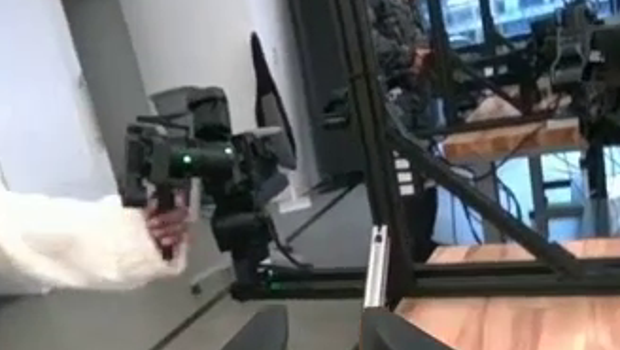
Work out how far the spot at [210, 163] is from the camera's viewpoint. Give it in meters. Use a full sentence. The distance between the lens and the spot at [210, 163] is 0.86m.
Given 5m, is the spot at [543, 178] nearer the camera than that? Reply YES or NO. YES
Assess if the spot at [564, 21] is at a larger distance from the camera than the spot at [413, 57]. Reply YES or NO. NO
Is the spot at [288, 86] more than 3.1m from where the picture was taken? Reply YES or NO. YES
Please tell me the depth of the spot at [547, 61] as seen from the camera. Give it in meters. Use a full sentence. From the lens, the spot at [547, 61] is about 1.85m away.
